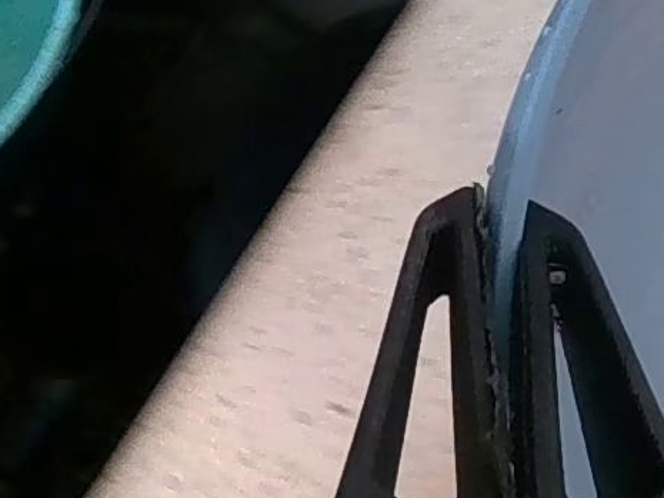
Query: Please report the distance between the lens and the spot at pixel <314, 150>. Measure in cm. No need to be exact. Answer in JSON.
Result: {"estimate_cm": 24}
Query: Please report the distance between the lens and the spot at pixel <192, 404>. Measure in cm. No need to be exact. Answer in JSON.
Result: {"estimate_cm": 24}
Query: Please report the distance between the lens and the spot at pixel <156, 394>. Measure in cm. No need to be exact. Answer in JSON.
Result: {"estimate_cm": 23}
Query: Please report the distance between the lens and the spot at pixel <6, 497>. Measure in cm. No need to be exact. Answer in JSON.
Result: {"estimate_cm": 22}
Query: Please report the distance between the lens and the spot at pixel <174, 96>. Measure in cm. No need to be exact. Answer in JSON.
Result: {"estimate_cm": 24}
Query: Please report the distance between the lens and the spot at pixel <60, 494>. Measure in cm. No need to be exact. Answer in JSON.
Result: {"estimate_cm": 23}
